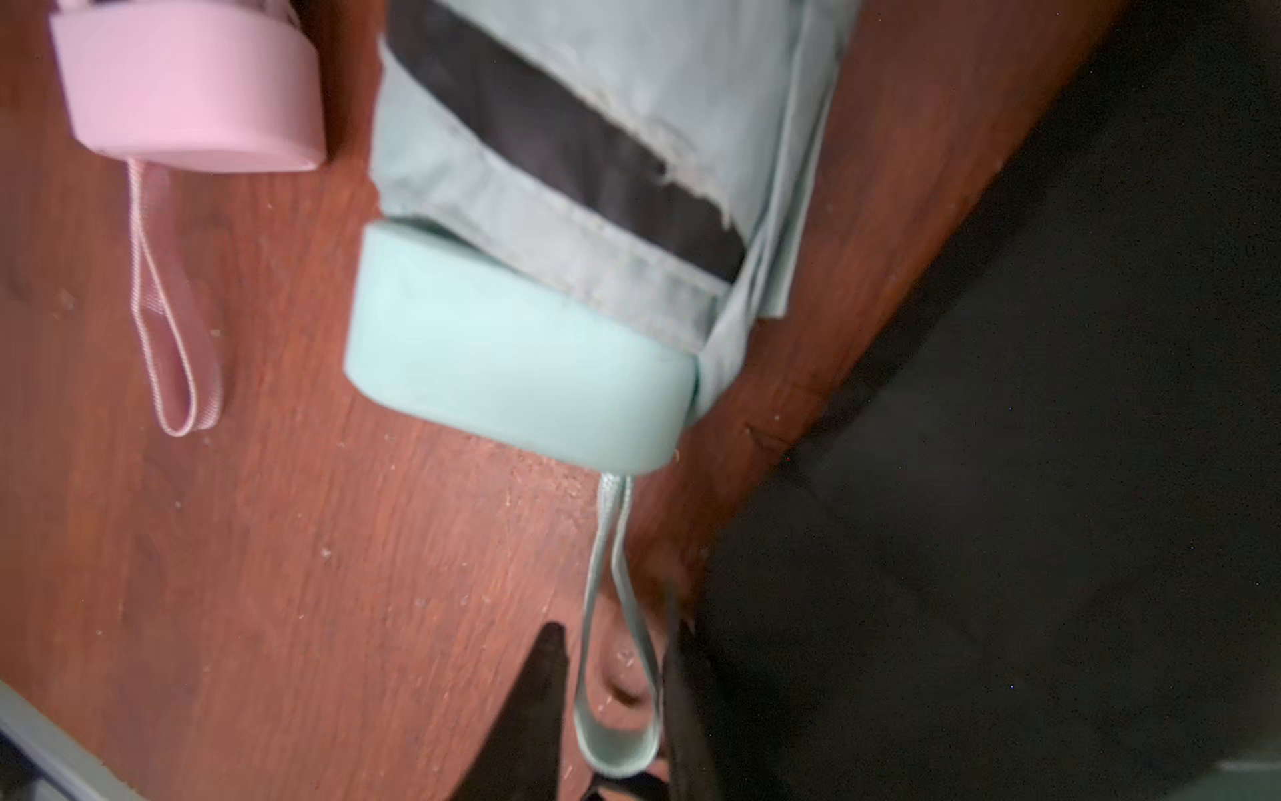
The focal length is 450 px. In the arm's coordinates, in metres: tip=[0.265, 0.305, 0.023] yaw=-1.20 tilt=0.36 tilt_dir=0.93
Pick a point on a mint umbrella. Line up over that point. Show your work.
Mint umbrella: pixel (554, 207)
Going straight down, the gripper lands at: (638, 621)
Offset right in the image ≈ -0.003 m
Offset up in the image ≈ 0.077 m
Image right, in the arm's axes = (cos(yaw), sin(yaw)) = (cos(-1.20), sin(-1.20)) = (0.362, -0.932)
Image up, in the arm's axes = (-sin(yaw), cos(yaw)) = (0.932, 0.362)
Move = offset right * image right + offset up * image up = -0.003 * (0.362, -0.932) + 0.077 * (0.932, 0.362) = (0.071, 0.031) m
Goal = tip + move = (0.265, 0.305) + (0.071, 0.031) = (0.336, 0.336) m
Distance to move = sqrt(0.071^2 + 0.031^2) = 0.077 m
Lined up before the move (within 0.02 m)? 0.077 >= 0.02, so no
